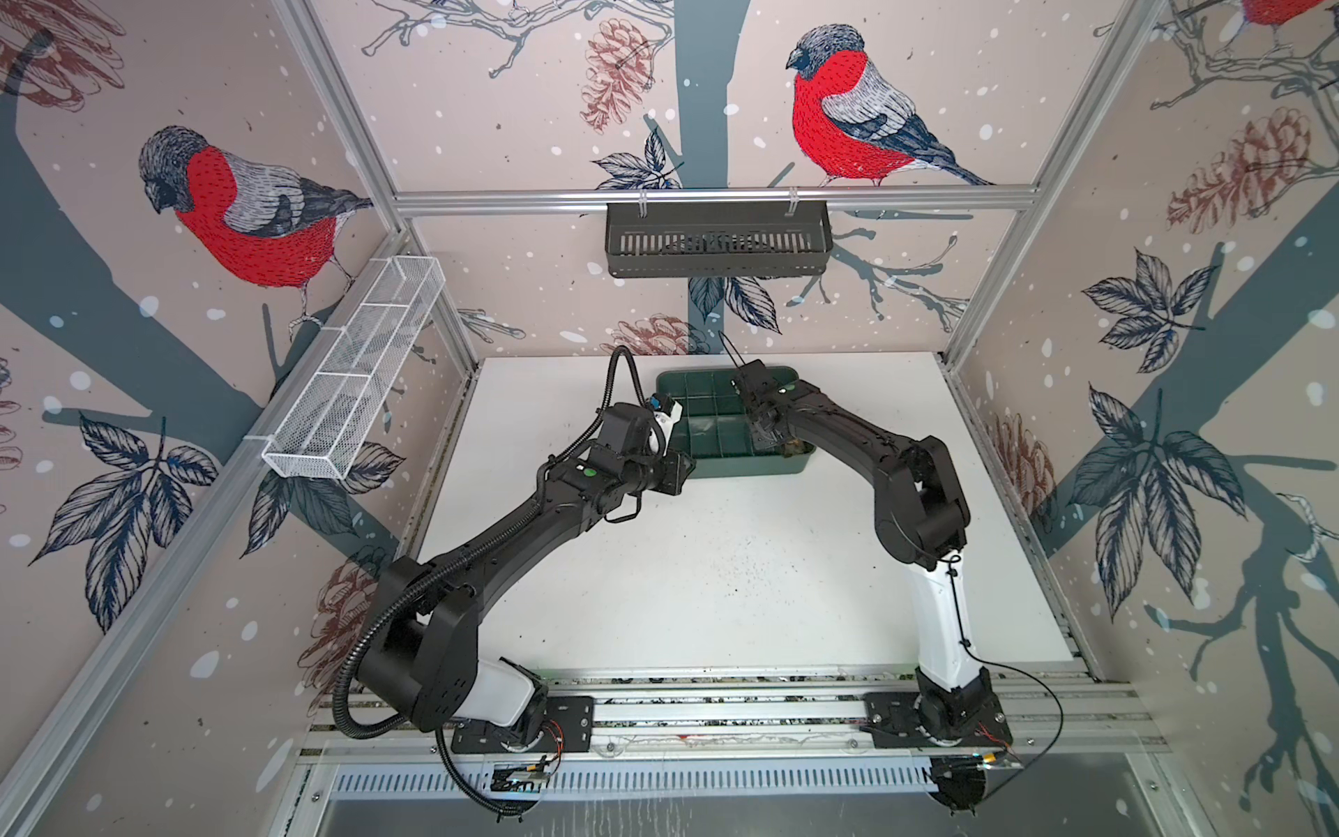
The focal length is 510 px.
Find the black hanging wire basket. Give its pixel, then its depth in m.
(651, 245), 1.068 m
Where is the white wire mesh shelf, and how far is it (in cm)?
(319, 435), 70.6 cm
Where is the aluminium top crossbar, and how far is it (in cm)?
(774, 200), 92.2 cm
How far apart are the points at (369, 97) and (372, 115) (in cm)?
3.4
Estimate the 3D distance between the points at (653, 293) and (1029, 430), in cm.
81.8
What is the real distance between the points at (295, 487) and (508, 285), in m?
0.558
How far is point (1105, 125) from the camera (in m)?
0.823
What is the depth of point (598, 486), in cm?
60.6
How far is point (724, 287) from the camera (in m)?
1.129
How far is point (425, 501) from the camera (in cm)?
104.5
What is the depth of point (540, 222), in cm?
100.9
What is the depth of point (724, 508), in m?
0.978
